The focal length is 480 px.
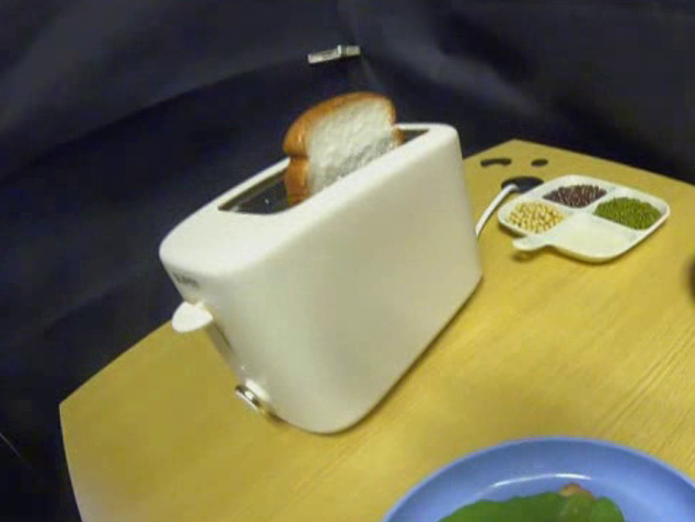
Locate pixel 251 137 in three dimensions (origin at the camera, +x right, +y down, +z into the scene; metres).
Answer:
(-0.197, -0.266, 0.874)

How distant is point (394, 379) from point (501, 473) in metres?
0.117

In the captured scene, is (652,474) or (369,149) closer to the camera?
(652,474)

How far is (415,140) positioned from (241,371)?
0.205m

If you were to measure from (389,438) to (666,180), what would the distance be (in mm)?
504

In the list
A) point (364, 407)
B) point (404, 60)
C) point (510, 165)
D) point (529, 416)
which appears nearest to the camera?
point (529, 416)

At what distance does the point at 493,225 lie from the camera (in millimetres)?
506

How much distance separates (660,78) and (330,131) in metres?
0.476

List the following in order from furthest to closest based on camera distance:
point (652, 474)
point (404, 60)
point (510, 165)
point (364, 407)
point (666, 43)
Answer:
point (404, 60) → point (510, 165) → point (666, 43) → point (364, 407) → point (652, 474)

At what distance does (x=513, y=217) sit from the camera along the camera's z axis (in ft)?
1.571

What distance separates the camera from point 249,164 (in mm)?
889

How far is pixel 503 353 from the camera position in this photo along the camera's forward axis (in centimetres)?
33.6

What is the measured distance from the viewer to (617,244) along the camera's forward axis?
15.55 inches

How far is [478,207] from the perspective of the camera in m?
0.555

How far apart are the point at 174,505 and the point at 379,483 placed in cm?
17.4

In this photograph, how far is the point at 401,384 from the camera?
341 millimetres

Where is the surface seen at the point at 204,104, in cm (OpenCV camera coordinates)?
(-28.3, -32.7, 80.2)

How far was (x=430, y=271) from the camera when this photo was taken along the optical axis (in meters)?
0.336

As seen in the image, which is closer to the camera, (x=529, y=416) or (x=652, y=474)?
(x=652, y=474)

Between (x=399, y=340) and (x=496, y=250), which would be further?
(x=496, y=250)

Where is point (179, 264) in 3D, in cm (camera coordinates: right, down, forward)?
(-10.0, -0.3, 27.2)

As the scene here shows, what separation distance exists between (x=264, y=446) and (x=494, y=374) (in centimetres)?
18.4

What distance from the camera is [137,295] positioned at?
0.841 m
